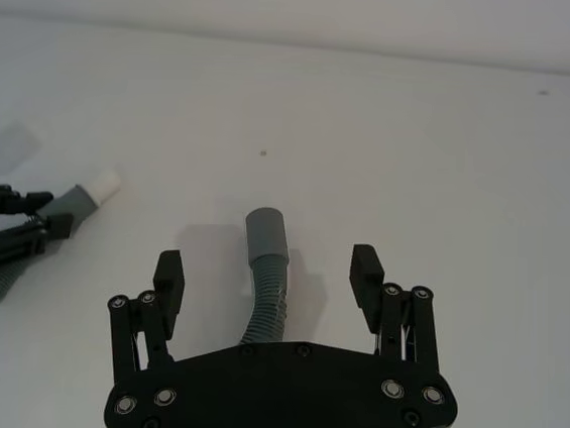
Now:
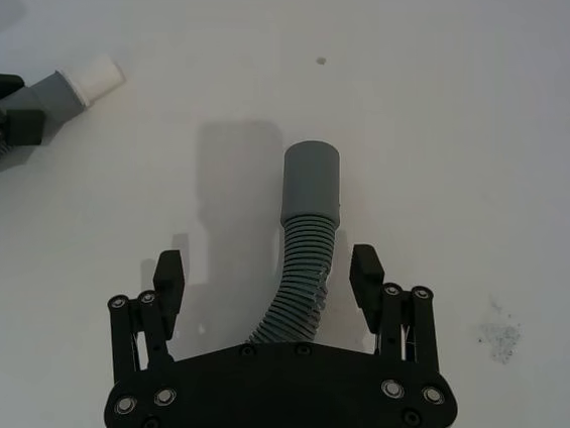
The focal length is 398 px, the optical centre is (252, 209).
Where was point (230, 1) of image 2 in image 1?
[193, 120]
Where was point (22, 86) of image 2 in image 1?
[52, 198]
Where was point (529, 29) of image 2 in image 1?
[393, 117]
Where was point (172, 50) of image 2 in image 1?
[156, 159]
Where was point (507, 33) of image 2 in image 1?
[380, 121]
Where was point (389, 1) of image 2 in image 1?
[302, 109]
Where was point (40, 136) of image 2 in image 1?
[69, 231]
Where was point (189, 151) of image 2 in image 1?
[179, 227]
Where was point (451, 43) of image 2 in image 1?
[346, 131]
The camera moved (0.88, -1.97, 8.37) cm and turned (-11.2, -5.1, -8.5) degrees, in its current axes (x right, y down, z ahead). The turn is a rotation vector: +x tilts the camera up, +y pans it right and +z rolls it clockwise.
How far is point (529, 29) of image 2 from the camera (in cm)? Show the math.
Match in image 1: (393, 117)
Lens distortion: small
With the camera's turn undone = (393, 117) rotated by (11.2, 5.1, 8.5) degrees = (465, 52)
Disparity in x = 465 − 529 = -64 px
Pixels from centre = 465 − 252 = 213 px
Depth = (focal length × move right − pixels from centre × move ahead) ÷ disparity = (398 × 0.88 − 213 × 8.37) ÷ (-64) = (350.24 − 1782.81) ÷ (-64) = -1432.57 ÷ (-64) = 22.4 cm
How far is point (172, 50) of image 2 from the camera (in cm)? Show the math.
Match in image 1: (156, 159)
Lens distortion: small
With the camera's turn undone = (156, 159) rotated by (11.2, 5.1, 8.5) degrees = (204, 67)
Disparity in x = 204 − 172 = 32 px
Pixels from centre = 204 − 252 = -48 px
Depth = (focal length × move right − pixels from centre × move ahead) ÷ disparity = (398 × 0.88 − (-48) × 8.37) ÷ 32 = (350.24 − (-401.76)) ÷ 32 = 752 ÷ 32 = 23.5 cm
